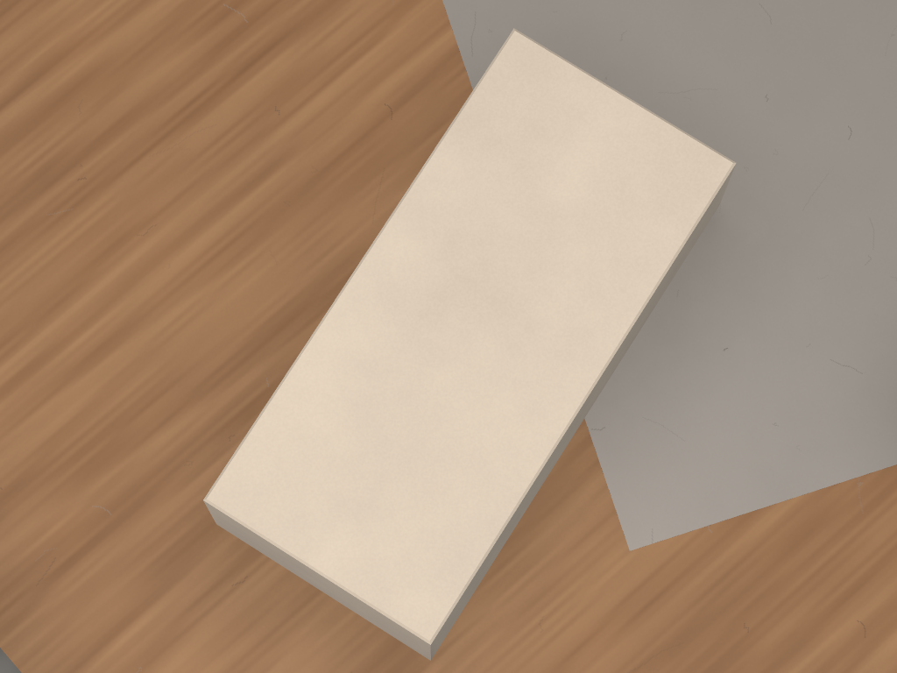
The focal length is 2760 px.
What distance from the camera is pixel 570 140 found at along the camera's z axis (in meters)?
0.852

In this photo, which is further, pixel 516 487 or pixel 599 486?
pixel 599 486

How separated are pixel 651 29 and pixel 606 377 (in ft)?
0.411

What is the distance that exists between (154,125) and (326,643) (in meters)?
0.180

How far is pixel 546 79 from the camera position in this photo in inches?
33.69

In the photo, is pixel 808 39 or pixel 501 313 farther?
pixel 808 39

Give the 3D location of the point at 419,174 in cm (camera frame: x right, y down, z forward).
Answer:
(-0.9, -5.0, 84.9)

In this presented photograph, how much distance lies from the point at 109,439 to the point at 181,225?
74 millimetres

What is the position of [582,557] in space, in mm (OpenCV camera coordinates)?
(43, 71, 879)

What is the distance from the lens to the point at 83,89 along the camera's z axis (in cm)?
91.0

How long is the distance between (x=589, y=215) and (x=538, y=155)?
0.025 meters

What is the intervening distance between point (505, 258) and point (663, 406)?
0.273 ft

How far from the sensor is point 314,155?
2.973ft

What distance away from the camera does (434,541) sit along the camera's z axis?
826 millimetres

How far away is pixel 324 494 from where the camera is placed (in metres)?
0.829

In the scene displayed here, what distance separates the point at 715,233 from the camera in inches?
35.49

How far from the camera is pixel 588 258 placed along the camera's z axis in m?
0.844

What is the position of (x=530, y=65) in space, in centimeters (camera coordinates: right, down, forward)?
(2.5, -8.4, 85.7)

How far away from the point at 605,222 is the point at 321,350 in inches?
3.77

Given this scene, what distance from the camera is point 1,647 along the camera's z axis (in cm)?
87.3
